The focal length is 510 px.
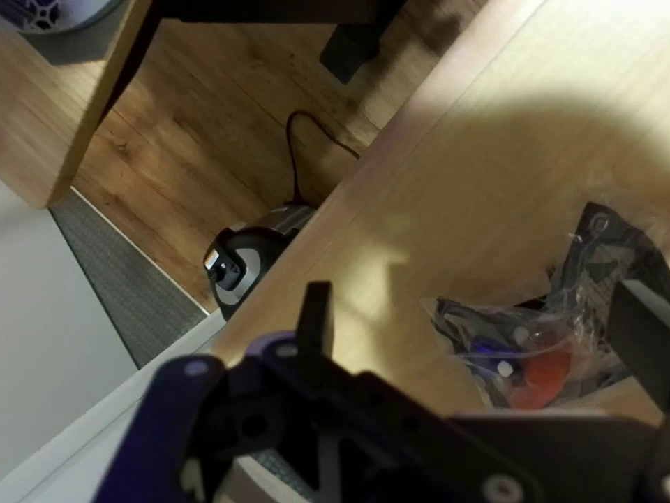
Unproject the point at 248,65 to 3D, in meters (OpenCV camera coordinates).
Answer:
(-0.202, -0.437, 1.227)

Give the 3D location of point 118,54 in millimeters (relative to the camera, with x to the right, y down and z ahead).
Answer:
(-153, -140, 380)

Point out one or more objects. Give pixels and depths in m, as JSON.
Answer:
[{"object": "wooden table", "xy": [488, 175], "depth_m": 0.312}]

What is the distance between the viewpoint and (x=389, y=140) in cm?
33.2

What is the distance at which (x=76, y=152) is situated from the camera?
0.433m

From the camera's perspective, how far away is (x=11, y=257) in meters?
1.573

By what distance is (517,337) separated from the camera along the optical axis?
12.10 inches

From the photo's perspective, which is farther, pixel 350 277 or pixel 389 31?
pixel 389 31

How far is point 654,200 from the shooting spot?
27.8 cm

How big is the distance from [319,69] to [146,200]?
0.676 meters

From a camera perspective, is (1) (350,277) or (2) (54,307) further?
(2) (54,307)

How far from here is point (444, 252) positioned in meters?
0.344

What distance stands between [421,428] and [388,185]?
0.269 m

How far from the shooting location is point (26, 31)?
0.354 m

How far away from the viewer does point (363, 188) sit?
352mm

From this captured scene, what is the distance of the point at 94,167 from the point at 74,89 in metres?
1.265

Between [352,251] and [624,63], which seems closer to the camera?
[624,63]

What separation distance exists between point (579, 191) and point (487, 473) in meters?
0.262
